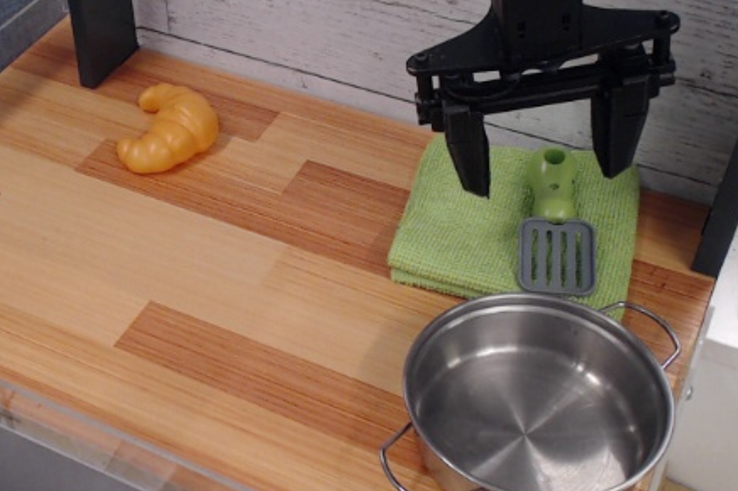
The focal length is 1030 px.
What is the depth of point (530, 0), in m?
0.38
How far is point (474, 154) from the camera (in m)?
0.42
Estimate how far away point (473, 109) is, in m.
0.41
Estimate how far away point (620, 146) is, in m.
0.42
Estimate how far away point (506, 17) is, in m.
0.38
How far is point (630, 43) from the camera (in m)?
0.39
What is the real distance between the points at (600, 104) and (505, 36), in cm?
6.8
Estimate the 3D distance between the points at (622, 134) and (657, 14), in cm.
4.8
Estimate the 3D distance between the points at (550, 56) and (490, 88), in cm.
3.1
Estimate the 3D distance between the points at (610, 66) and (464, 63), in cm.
6.0
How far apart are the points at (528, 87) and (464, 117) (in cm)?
2.9
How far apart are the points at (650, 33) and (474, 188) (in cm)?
9.3
